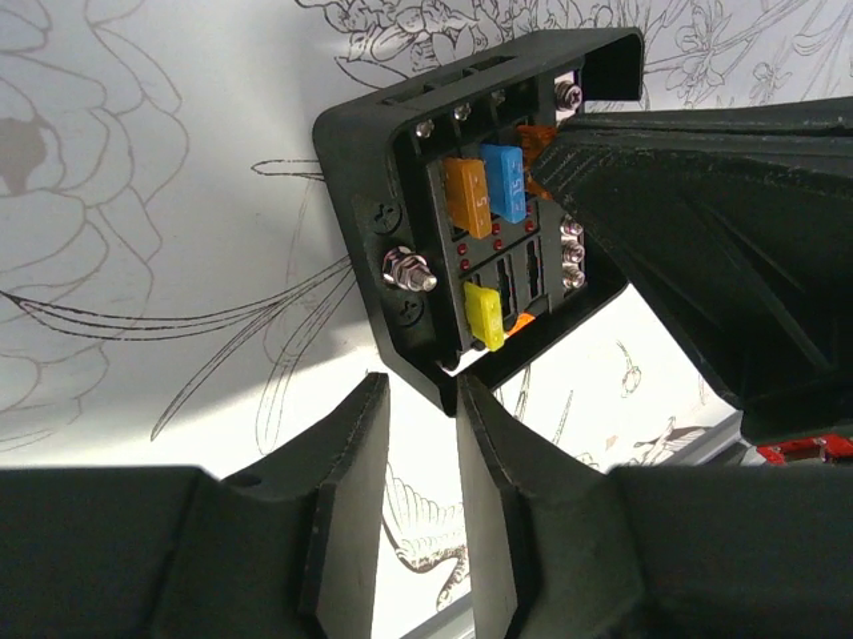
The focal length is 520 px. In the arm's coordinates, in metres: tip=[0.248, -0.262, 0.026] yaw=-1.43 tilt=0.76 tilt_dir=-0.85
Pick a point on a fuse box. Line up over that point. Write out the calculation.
Fuse box: pixel (355, 173)
Where the gripper would land: (396, 377)
Offset right in the picture ≈ -0.011 m
Offset up in the picture ≈ 0.060 m
Picture right, in the arm's axes = (cos(yaw), sin(yaw)) = (cos(-1.43), sin(-1.43)) = (0.140, -0.990)
Picture up, in the arm's axes = (-sin(yaw), cos(yaw)) = (0.990, 0.140)
Move = offset right × picture right + offset up × picture up = -0.011 × (0.140, -0.990) + 0.060 × (0.990, 0.140) = (0.058, 0.019) m
New position = tip + move = (0.248, -0.262) + (0.058, 0.019) = (0.306, -0.243) m
Distance to move = √(0.058² + 0.019²) = 0.061 m
Already lined up (within 0.02 m)? 0.061 ≥ 0.02, so no
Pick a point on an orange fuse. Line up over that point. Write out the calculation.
Orange fuse: pixel (467, 195)
Where the gripper would land: (396, 377)
Offset right in the picture ≈ 0.011 m
Offset up in the picture ≈ 0.055 m
Picture right, in the arm's axes = (cos(yaw), sin(yaw)) = (cos(-1.43), sin(-1.43)) = (0.140, -0.990)
Picture up, in the arm's axes = (-sin(yaw), cos(yaw)) = (0.990, 0.140)
Move = offset right × picture right + offset up × picture up = 0.011 × (0.140, -0.990) + 0.055 × (0.990, 0.140) = (0.056, -0.003) m
New position = tip + move = (0.248, -0.262) + (0.056, -0.003) = (0.304, -0.265) m
Distance to move = √(0.056² + (-0.003)²) = 0.056 m
Already lined up (within 0.02 m)? 0.056 ≥ 0.02, so no
